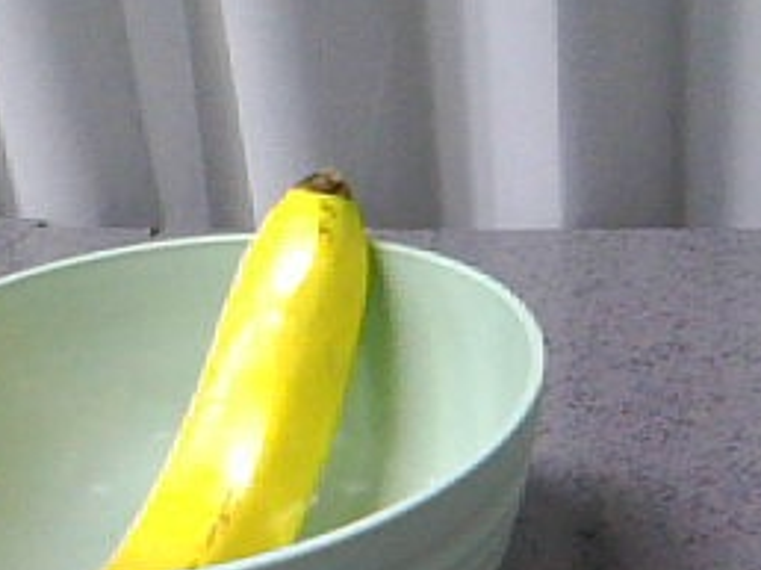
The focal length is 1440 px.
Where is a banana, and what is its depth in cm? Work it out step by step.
Location: (237, 485)
Opposite edges: (205, 369), (334, 427)
Apparent size = √((334 - 205)² + (427 - 369)²) = 141 px
Physical size ≈ 4.1 cm
Distance = focal length · physical size / apparent size = 1440 · 4.1 / 141 = 41.9 cm
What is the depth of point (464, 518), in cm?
32.0
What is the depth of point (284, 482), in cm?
40.7
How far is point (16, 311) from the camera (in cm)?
44.3
